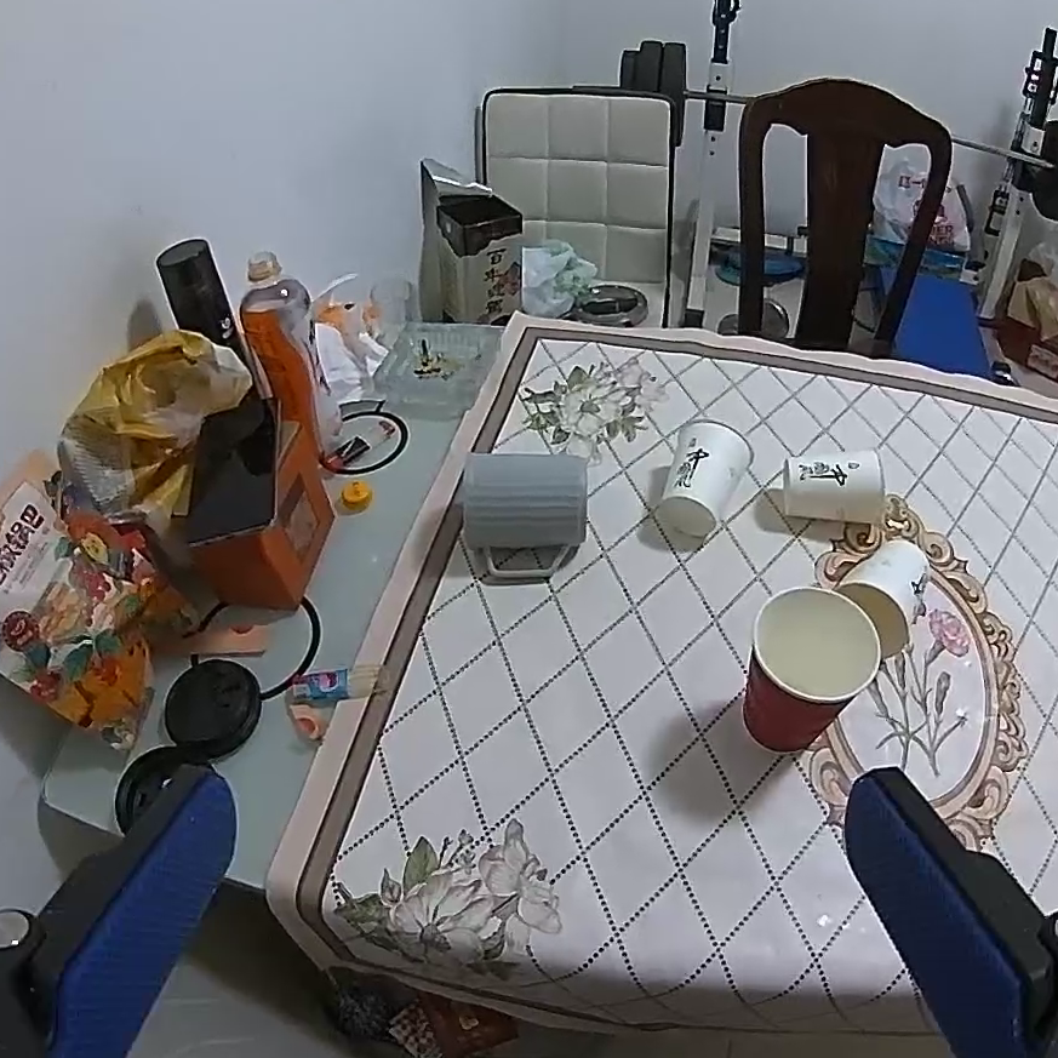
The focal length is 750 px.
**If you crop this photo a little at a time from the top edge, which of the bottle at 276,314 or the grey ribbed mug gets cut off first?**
the bottle

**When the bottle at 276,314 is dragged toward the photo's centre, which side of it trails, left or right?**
left

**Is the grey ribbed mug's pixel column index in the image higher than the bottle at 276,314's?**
yes

